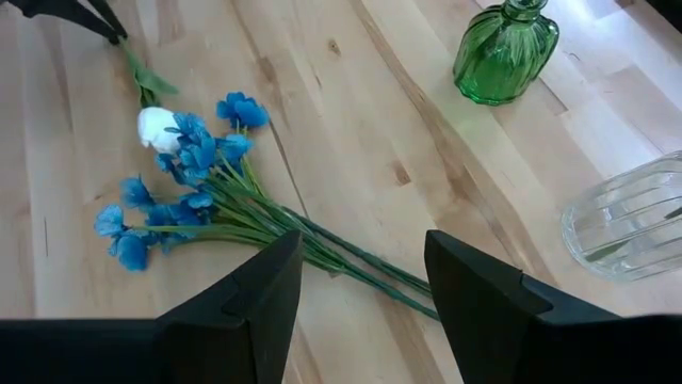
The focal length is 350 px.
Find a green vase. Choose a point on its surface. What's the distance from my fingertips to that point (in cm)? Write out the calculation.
Where the fingertips would meet: pixel (372, 247), depth ≈ 10.9 cm
Green vase: pixel (509, 38), depth ≈ 24.2 cm
Forward = object depth − fingertip depth = 24.2 − 10.9 = 13.3 cm
Right of the fingertips ≈ 11.0 cm
Down from the fingertips ≈ -12.4 cm
Straight-line distance = √(forward² + right² + down²) = √(13.3² + 11.0² + (-12.4)²) = 21.3 cm
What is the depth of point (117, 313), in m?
0.259
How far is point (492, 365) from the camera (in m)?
0.070
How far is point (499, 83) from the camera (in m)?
0.265
